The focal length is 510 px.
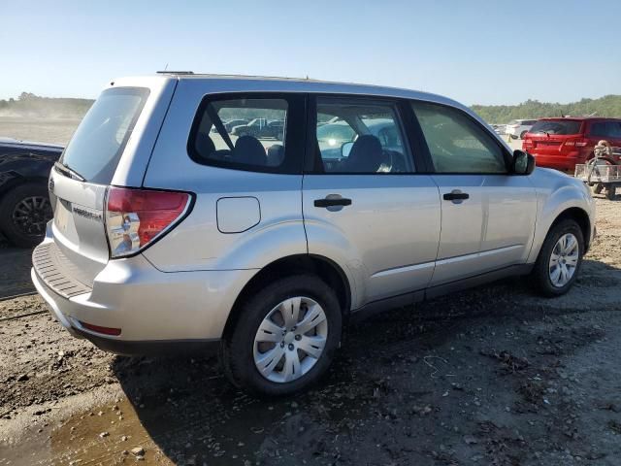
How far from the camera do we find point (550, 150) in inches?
512

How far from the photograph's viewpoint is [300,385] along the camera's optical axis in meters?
3.08

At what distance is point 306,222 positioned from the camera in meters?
2.91

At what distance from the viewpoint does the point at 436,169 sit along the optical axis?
3.68m

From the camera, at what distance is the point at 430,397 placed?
10.1ft

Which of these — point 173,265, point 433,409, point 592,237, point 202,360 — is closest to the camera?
point 173,265

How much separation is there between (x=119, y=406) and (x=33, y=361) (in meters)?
0.89

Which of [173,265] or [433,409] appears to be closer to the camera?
[173,265]

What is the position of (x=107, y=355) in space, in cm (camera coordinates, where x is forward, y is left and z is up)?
(355, 143, -86)

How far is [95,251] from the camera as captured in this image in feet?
8.61

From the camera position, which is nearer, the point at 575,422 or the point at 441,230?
the point at 575,422

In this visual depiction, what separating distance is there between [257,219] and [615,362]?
2.75 metres

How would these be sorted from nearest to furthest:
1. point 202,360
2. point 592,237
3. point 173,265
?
1. point 173,265
2. point 202,360
3. point 592,237

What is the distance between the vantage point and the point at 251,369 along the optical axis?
286cm

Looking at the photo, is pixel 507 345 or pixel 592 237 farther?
pixel 592 237

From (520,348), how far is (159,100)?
302 cm

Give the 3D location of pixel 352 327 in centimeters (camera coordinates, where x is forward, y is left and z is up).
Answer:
(409, -34, -76)

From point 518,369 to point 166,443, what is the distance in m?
2.30

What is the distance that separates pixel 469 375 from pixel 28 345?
3.11 metres

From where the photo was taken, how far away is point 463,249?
3.84 meters

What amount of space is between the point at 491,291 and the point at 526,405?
2.00 meters

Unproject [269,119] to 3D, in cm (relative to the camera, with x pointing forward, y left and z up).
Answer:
(305, 25, 68)

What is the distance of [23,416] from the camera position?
9.39 ft
